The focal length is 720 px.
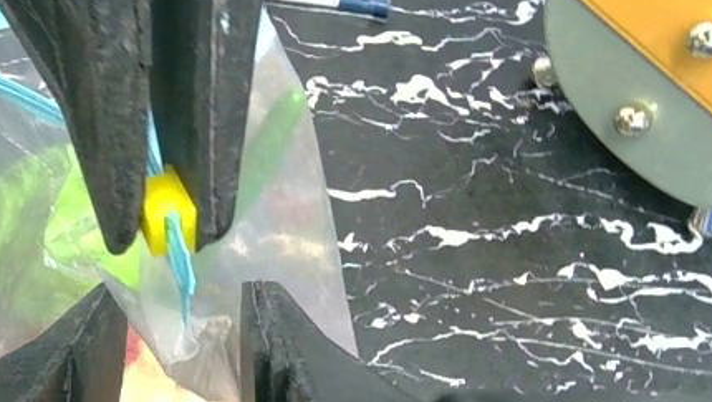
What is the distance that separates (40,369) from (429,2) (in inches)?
22.38

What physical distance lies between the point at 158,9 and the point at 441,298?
387mm

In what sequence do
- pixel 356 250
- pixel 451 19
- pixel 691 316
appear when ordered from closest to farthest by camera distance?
pixel 356 250
pixel 691 316
pixel 451 19

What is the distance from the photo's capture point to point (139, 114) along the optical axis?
10.1 cm

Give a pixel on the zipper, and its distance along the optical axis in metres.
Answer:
[181, 275], 0.114 metres

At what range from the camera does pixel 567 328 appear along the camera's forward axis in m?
0.484

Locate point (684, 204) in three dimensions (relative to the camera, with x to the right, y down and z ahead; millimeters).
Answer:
(230, 3, 562)

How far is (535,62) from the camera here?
60.5 centimetres

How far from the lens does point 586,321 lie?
0.490m

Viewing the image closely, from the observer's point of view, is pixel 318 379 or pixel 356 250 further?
pixel 356 250

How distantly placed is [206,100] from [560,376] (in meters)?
0.407

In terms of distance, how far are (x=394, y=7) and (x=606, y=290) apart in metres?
0.271

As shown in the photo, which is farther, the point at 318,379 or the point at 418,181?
the point at 418,181

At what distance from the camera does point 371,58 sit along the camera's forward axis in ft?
1.863

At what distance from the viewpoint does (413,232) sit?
1.618 feet

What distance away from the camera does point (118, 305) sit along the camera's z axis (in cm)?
13.3

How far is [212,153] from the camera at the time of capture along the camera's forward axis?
0.108 metres

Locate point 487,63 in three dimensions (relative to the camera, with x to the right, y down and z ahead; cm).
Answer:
(10.0, -10.8, 59.3)
